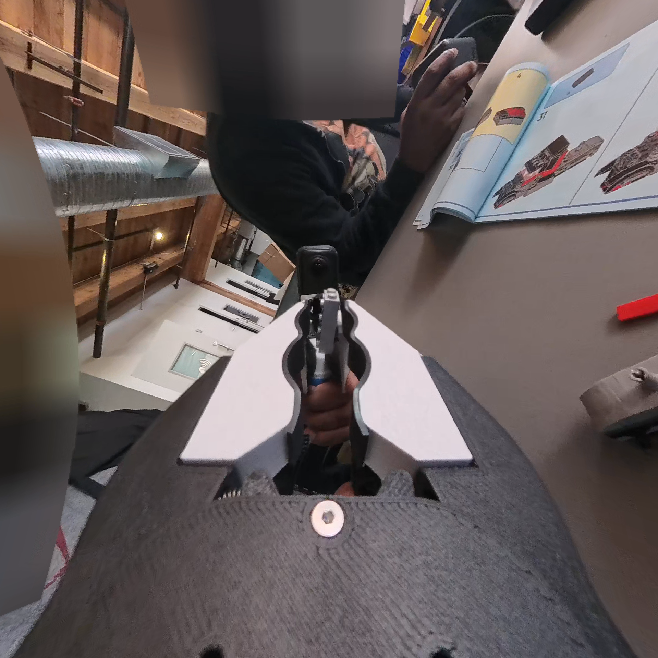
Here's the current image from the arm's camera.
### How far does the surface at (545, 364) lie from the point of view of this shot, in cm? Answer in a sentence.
The surface at (545, 364) sits 15.4 centimeters from the camera.

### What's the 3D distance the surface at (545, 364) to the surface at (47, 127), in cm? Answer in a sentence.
The distance separating the surface at (545, 364) and the surface at (47, 127) is roughly 398.1 centimeters.

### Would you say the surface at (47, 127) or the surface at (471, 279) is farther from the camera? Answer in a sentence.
From the camera's viewpoint, the farther of the surface at (47, 127) and the surface at (471, 279) is the surface at (47, 127).

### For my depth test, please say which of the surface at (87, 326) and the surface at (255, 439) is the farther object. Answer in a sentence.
Of the surface at (87, 326) and the surface at (255, 439), the more remote from the camera is the surface at (87, 326).

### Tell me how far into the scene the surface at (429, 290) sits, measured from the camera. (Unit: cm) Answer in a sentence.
The distance between the lens and the surface at (429, 290) is 30.8 centimeters.

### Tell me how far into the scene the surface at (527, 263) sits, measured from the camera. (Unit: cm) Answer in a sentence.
From the lens, the surface at (527, 263) is about 19.3 centimeters away.

